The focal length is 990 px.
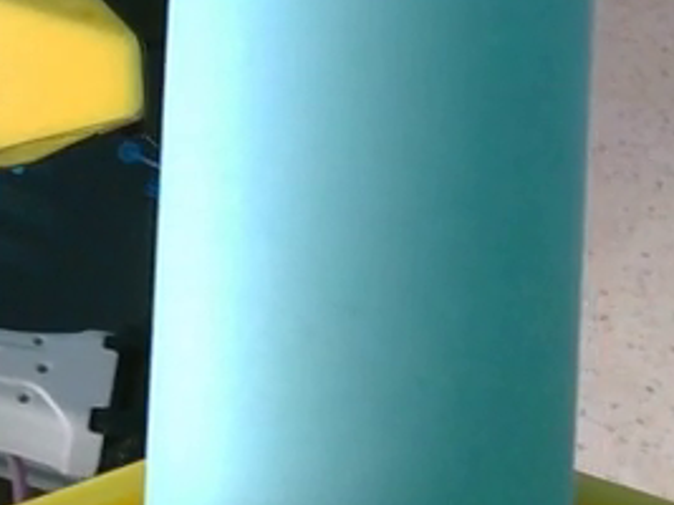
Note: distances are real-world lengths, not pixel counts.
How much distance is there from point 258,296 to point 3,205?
0.816 meters

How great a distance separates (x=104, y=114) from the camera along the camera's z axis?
17.9 centimetres

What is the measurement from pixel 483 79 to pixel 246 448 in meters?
0.023

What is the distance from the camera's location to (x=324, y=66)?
0.169 feet

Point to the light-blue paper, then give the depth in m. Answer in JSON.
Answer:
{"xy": [377, 23], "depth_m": 0.051}

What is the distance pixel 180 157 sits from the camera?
57mm

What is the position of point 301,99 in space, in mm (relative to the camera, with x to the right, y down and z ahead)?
(-2, -8, 52)

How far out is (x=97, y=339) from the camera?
0.549m

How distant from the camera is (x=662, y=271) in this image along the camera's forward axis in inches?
17.70

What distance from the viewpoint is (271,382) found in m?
0.052

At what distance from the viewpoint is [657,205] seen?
1.534 feet

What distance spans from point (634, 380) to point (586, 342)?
0.037 meters

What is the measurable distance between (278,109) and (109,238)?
32.59 inches

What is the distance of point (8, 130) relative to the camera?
0.595 ft

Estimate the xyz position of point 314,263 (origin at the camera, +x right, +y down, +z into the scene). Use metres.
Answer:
(-0.001, 0.000, 0.052)
